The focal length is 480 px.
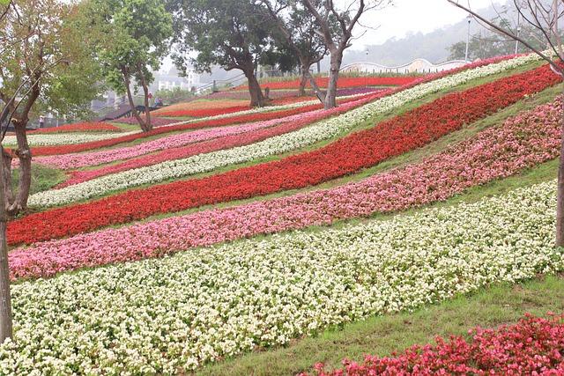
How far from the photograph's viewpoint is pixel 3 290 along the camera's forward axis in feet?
24.0

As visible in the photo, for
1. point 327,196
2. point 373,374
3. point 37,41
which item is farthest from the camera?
point 37,41

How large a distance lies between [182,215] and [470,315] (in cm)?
1009

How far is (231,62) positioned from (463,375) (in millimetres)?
47217

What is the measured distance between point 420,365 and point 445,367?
0.31 meters

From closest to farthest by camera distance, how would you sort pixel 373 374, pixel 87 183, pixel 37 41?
pixel 373 374
pixel 37 41
pixel 87 183

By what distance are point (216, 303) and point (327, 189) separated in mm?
7858

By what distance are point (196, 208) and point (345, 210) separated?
516cm

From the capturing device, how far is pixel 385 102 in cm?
2500

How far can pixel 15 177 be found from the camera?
26.3 m

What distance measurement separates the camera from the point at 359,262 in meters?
9.83

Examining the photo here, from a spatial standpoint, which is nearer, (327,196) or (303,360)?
(303,360)

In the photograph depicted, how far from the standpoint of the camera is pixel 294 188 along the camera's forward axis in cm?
1662

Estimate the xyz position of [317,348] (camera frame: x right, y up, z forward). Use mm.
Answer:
(510, -2291, 6852)

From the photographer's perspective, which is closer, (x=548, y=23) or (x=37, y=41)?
(x=548, y=23)

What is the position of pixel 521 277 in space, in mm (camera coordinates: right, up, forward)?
(4147, -1558, 8312)

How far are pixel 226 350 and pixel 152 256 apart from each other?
5.64 metres

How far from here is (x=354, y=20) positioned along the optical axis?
96.4ft

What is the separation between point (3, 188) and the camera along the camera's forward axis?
7.09 metres

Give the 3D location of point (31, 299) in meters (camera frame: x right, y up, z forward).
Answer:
(-5.15, -2.30, 9.86)

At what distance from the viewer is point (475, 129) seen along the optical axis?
1689 cm

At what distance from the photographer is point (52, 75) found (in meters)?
20.5

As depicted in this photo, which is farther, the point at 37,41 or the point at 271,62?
the point at 271,62
